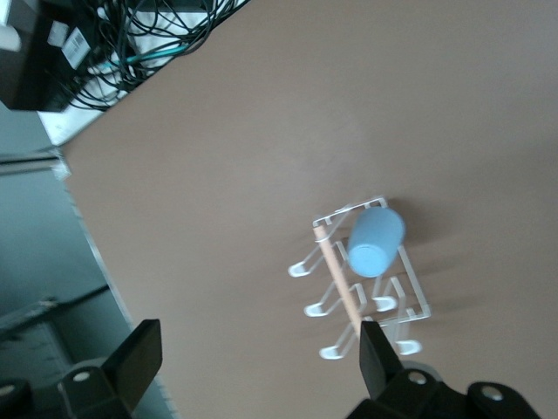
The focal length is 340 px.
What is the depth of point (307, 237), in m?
0.658
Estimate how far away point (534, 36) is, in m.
0.458
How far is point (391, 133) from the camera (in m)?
0.556
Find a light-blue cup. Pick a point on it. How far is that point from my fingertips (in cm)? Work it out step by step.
Where the fingertips would meet: pixel (260, 341), depth ≈ 16.4 cm
Light-blue cup: pixel (378, 230), depth ≈ 46.7 cm
Forward = object depth − fingertip depth = 46.7 − 16.4 = 30.3 cm
Right of the fingertips ≈ 14.4 cm
Down from the fingertips ≈ -3.8 cm
Distance = √(forward² + right² + down²) = √(30.3² + 14.4² + (-3.8)²) = 33.8 cm
